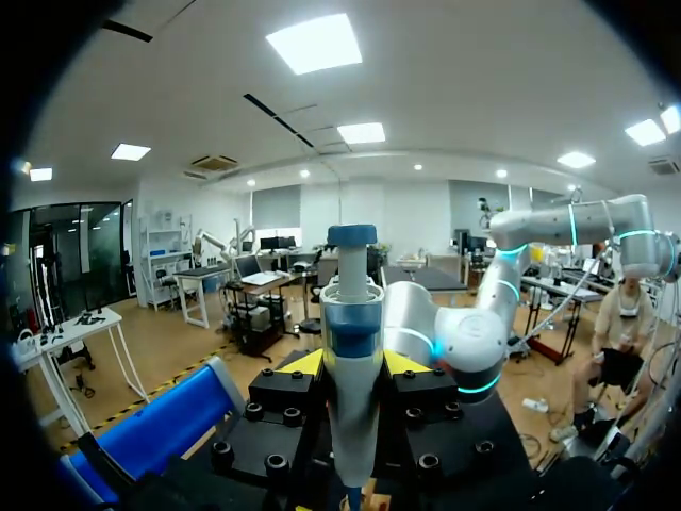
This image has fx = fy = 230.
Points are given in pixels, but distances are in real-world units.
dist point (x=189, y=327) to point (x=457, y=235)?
around 5.55 m
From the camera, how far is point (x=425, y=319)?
around 0.31 m
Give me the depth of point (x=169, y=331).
around 2.29 m
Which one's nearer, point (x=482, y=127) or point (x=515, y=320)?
point (x=482, y=127)
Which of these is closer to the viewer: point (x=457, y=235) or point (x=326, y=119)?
point (x=326, y=119)
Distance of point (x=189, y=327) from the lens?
around 2.51 m
